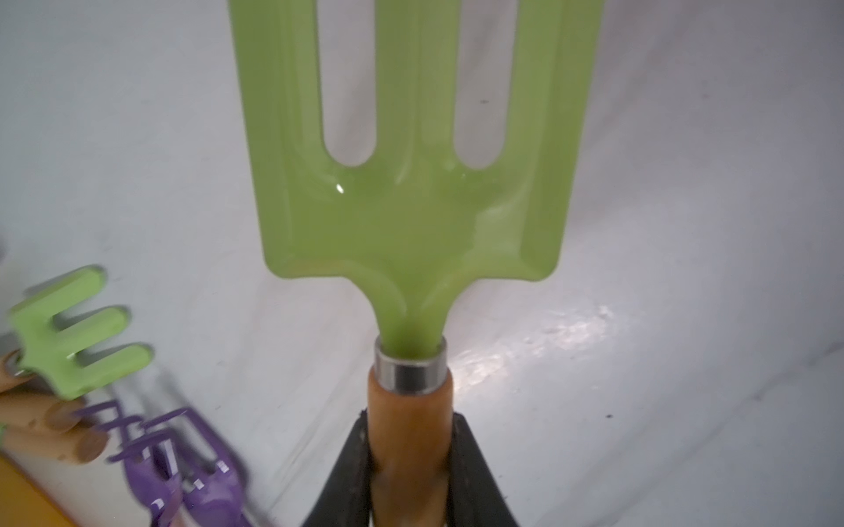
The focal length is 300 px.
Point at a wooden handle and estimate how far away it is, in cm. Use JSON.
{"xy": [409, 421], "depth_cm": 6.8}
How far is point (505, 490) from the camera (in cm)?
14.9
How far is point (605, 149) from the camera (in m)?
0.098
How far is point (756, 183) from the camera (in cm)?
9.2
